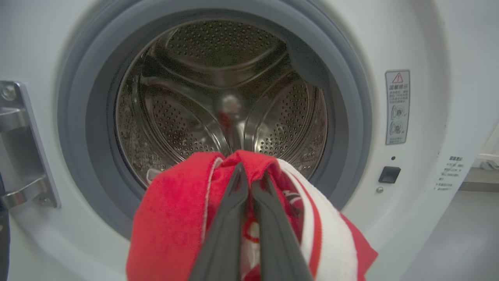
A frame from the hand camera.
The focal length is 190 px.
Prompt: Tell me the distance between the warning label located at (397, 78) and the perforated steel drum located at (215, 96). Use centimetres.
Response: Roughly 42.6 centimetres

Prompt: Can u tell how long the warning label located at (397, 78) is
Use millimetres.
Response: Roughly 80 millimetres

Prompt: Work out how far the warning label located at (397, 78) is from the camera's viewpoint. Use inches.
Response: Roughly 7.3 inches

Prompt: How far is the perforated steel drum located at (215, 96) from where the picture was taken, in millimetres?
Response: Roughly 527 millimetres

